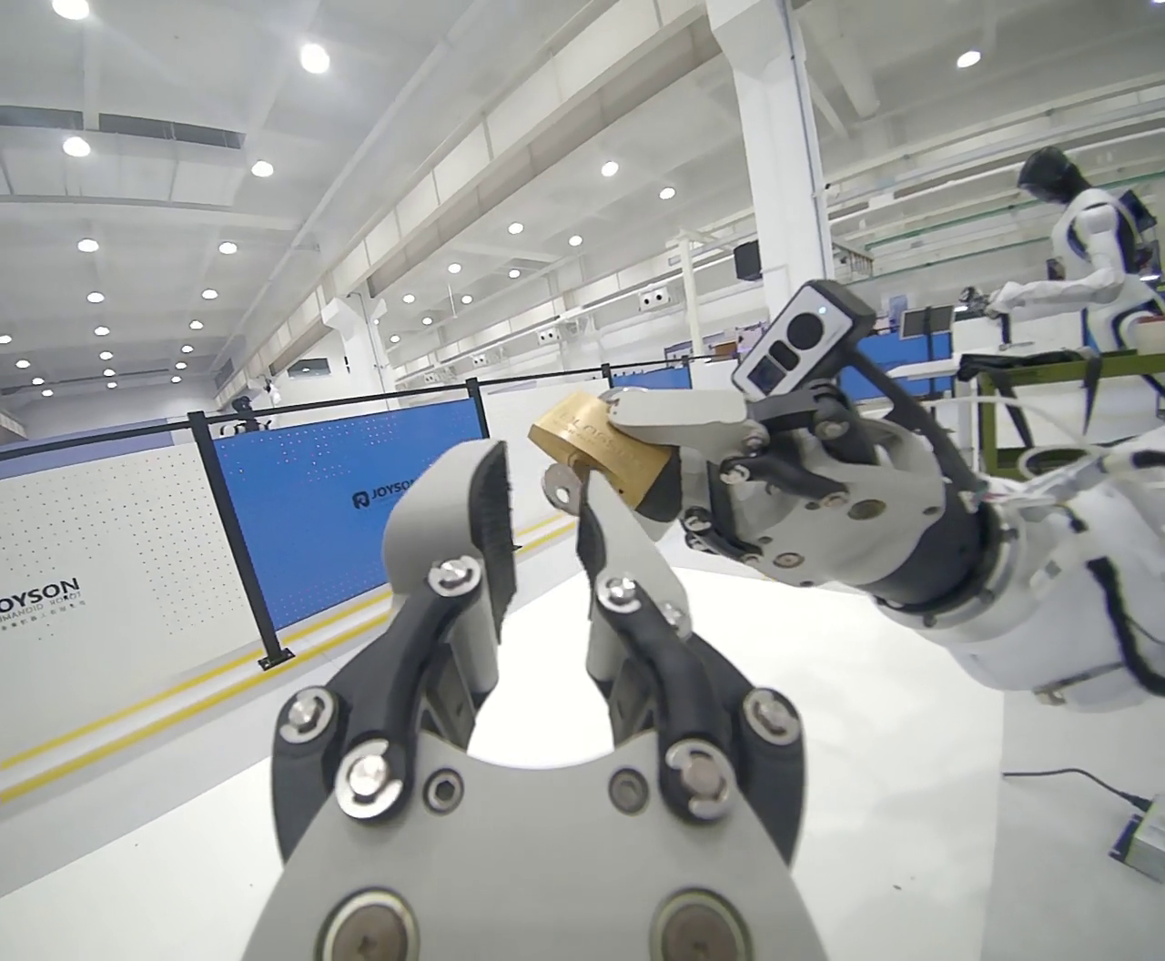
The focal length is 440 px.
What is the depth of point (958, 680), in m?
0.406
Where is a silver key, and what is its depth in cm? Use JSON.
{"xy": [561, 483], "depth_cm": 15.7}
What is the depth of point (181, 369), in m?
6.531
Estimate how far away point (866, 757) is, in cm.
35.0
